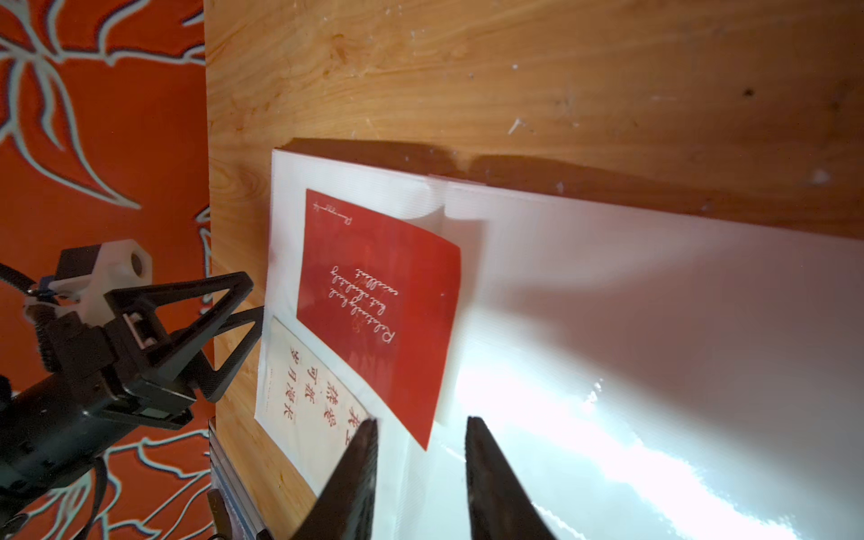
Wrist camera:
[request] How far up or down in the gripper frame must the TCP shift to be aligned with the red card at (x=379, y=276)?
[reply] 0.6 cm up
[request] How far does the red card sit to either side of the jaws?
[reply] 2.6 cm left
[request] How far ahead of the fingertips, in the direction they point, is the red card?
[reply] 8.7 cm
